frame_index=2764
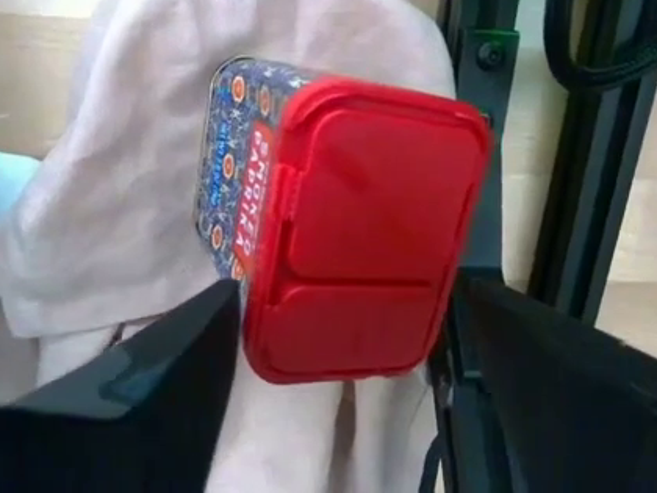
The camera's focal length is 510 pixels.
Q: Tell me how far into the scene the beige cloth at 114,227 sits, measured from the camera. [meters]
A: approximately 0.16 m
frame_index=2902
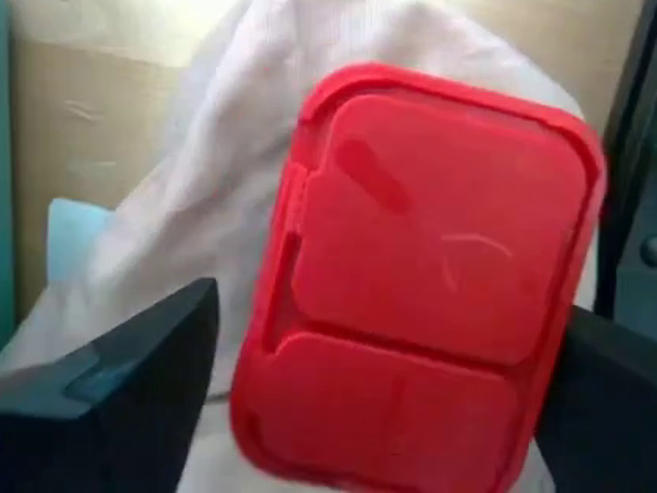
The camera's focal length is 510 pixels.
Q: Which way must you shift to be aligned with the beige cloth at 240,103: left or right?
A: left
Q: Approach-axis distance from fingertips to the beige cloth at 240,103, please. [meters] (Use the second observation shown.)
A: approximately 0.06 m
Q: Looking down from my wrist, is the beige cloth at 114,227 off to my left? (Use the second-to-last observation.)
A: yes
